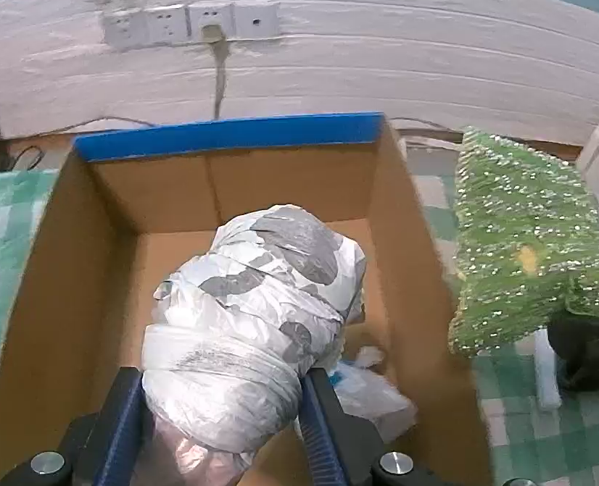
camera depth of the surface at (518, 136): 100.3 cm
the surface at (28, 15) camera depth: 68.6 cm
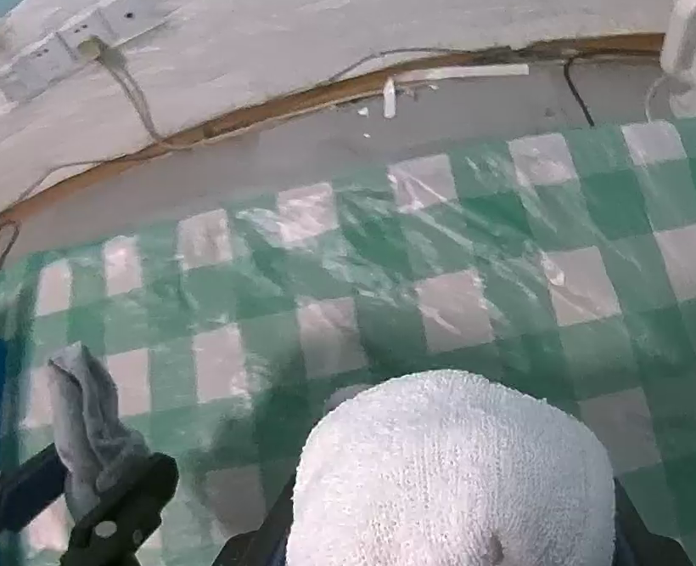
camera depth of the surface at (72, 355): 16.0 cm
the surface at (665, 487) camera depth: 17.4 cm
